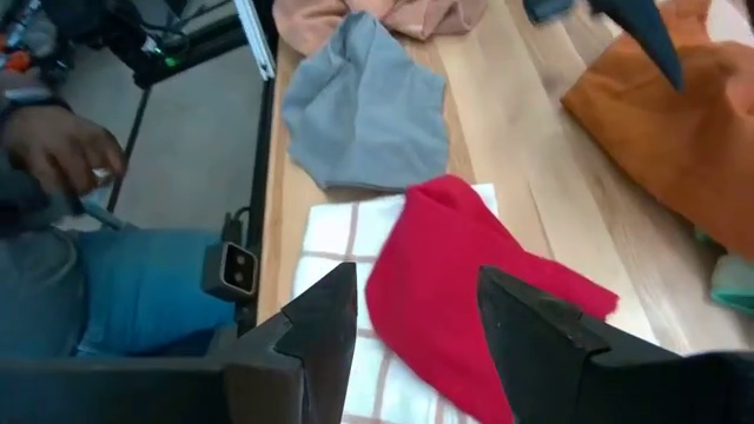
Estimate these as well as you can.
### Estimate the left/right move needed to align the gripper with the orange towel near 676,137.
From here, 21 cm to the right.

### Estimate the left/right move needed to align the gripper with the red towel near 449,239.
From here, 4 cm to the right.

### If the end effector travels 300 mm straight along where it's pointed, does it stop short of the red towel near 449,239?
no

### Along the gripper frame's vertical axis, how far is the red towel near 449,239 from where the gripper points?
Go 6 cm down.

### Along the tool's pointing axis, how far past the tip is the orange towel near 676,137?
Estimated 19 cm.

